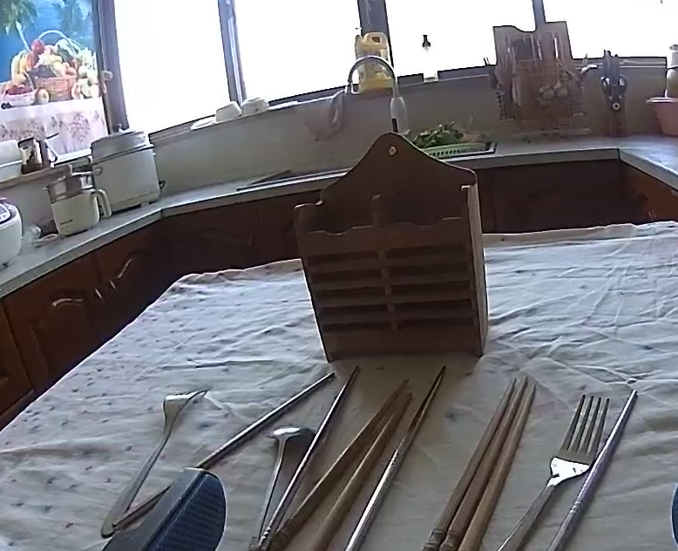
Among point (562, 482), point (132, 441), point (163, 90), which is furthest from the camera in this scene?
point (163, 90)

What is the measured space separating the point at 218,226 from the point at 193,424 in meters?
1.327

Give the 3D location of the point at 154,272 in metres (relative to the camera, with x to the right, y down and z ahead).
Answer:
(-0.604, -0.017, 1.682)

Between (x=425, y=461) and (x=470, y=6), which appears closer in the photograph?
(x=425, y=461)

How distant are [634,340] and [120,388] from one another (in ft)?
1.587

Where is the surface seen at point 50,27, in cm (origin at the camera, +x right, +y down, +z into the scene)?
(-136.3, -112.1, 200.2)

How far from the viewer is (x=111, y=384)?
20.42 inches

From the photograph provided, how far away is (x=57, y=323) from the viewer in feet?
4.136

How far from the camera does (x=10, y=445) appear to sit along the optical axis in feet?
1.406

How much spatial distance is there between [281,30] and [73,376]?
2010mm

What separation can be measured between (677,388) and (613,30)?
78.51 inches

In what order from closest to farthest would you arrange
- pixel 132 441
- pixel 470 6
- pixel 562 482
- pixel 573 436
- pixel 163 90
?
pixel 562 482
pixel 573 436
pixel 132 441
pixel 470 6
pixel 163 90

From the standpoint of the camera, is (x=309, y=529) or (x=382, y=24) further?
(x=382, y=24)

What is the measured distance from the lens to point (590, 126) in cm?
162.9

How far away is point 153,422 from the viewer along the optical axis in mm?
427

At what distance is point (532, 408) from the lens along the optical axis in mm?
336

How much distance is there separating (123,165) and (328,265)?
176.9 cm

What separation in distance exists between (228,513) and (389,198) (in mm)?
271

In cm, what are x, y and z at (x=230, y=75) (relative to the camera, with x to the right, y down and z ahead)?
(-51.9, -90.2, 229.8)

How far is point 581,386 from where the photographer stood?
346 millimetres

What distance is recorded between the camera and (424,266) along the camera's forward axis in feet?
1.390

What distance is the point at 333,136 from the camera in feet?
6.704

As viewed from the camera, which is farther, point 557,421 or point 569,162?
point 569,162
